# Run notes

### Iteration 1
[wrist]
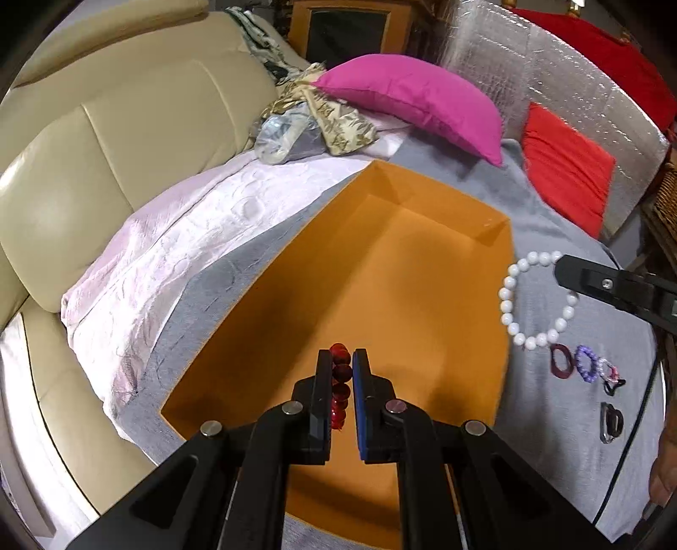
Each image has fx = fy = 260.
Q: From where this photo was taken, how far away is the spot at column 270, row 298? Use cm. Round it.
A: I'd estimate 21 cm.
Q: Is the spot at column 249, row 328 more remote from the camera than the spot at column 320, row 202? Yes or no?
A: No.
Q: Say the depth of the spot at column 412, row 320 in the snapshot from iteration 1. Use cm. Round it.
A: The spot at column 412, row 320 in the snapshot from iteration 1 sits about 24 cm away.

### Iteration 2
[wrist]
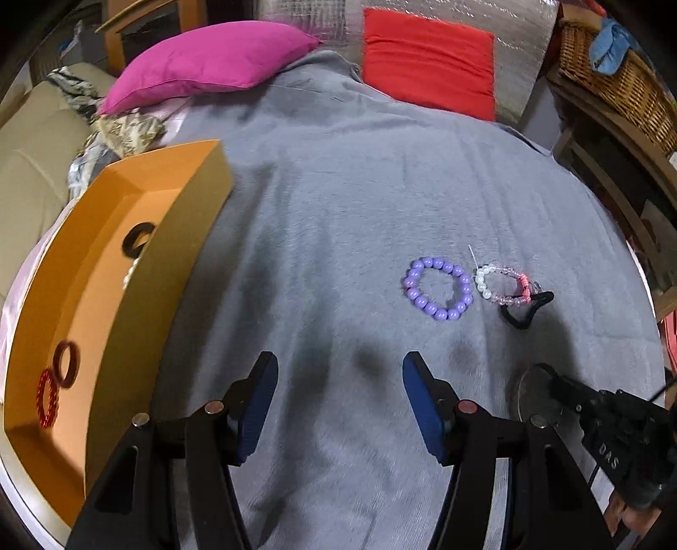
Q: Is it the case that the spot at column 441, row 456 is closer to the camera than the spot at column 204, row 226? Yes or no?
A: Yes.
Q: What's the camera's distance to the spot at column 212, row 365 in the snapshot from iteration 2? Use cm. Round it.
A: Maybe 16 cm.
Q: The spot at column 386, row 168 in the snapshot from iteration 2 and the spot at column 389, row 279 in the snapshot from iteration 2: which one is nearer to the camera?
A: Closer: the spot at column 389, row 279 in the snapshot from iteration 2
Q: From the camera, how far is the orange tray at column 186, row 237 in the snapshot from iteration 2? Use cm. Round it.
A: Depth: 18 cm.
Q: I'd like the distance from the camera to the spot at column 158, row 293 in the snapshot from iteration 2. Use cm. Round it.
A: Approximately 15 cm.
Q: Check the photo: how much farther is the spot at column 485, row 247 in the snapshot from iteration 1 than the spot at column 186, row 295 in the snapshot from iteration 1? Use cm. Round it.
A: Approximately 8 cm.
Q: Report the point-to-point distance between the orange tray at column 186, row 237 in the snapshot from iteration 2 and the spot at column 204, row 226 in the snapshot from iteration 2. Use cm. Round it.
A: The distance is about 3 cm.
